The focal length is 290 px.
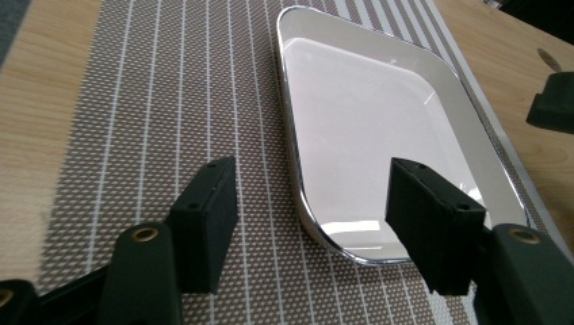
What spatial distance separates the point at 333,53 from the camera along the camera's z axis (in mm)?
200

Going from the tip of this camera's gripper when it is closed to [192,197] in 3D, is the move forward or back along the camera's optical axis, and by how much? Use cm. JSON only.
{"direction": "back", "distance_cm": 4.3}

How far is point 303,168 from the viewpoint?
14.4cm

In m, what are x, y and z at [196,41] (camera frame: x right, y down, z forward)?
(-0.047, -0.064, 0.154)

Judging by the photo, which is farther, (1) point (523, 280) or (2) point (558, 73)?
(2) point (558, 73)

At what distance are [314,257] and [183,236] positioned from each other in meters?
0.071

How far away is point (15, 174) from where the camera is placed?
95mm

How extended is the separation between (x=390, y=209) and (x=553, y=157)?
0.883ft

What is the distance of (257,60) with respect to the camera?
166mm

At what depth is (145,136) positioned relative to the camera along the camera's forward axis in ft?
0.389

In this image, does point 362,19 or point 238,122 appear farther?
point 362,19

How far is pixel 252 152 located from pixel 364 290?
79 mm

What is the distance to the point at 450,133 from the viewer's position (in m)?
0.214

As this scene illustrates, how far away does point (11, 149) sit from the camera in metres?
0.098

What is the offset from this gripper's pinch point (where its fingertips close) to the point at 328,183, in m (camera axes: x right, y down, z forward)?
(0.011, 0.003, 0.032)

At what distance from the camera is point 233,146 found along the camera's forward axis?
0.133 m

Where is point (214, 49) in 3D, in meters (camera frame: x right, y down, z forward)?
(-0.039, -0.060, 0.156)

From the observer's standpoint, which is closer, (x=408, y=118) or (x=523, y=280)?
(x=523, y=280)

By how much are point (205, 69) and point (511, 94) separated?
12.19 inches

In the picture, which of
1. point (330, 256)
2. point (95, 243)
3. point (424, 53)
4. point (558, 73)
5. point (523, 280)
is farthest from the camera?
point (424, 53)

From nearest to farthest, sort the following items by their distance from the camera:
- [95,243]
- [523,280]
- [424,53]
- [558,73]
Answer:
[523,280] → [95,243] → [558,73] → [424,53]

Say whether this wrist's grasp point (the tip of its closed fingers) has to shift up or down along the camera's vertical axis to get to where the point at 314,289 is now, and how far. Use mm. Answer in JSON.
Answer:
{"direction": "down", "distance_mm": 43}

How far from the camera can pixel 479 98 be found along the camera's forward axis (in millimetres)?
262

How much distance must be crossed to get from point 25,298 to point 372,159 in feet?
0.499

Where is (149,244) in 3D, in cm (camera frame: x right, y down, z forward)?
(-2.9, 1.7, 6.1)

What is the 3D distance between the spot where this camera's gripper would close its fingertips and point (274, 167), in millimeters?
29

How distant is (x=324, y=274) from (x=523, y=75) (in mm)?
368
